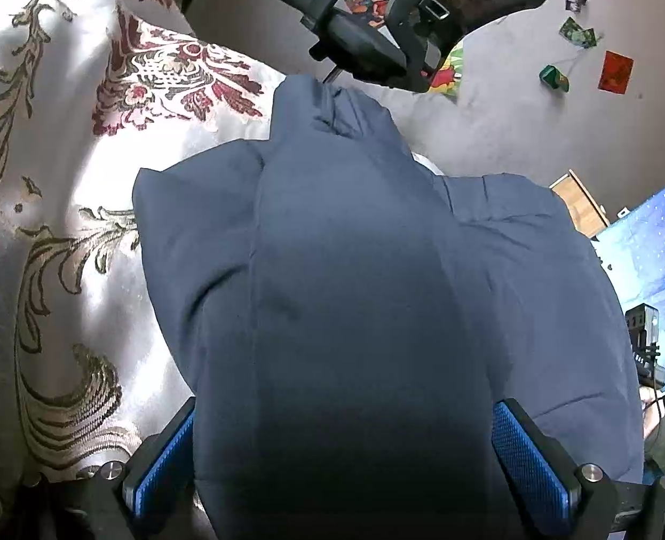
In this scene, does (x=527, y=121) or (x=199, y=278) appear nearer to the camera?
(x=199, y=278)

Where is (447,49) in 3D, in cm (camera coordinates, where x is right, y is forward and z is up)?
(33.4, 78.2, 68.4)

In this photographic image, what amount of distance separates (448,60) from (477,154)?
2.396 feet

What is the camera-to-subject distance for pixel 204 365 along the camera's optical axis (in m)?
0.094

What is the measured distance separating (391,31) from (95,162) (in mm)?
749

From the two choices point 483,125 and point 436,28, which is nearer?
point 436,28

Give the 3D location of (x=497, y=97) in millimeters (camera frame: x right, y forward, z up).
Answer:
(952, 1566, 1058)

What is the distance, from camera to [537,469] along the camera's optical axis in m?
0.061

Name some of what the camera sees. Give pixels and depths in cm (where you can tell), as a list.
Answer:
- black office chair [373, 37]: 65.7 cm
- large dark navy padded garment [347, 277]

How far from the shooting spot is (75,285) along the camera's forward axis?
8.8 centimetres

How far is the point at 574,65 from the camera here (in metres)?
1.292

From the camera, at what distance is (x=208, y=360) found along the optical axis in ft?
0.309

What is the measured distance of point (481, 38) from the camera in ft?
4.170

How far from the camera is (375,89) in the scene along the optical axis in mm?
1557

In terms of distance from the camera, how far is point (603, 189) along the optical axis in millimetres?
2121

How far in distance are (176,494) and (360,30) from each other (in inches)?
34.51

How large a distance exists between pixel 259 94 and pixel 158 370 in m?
0.210

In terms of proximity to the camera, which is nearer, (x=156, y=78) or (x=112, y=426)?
(x=112, y=426)
